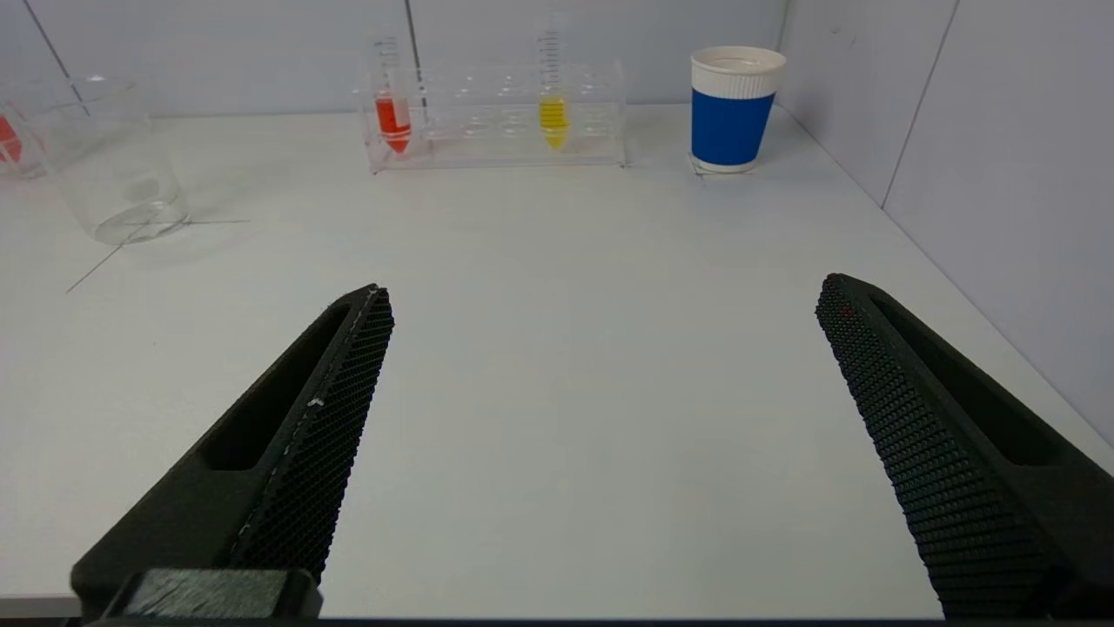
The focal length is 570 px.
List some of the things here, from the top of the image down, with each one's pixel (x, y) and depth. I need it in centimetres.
- blue paper cup: [734, 88], 45.0 cm
- test tube: [391, 104], 49.5 cm
- clear test tube rack: [479, 116], 51.2 cm
- test tube: [553, 121], 50.6 cm
- clear plastic cup: [92, 136], 38.7 cm

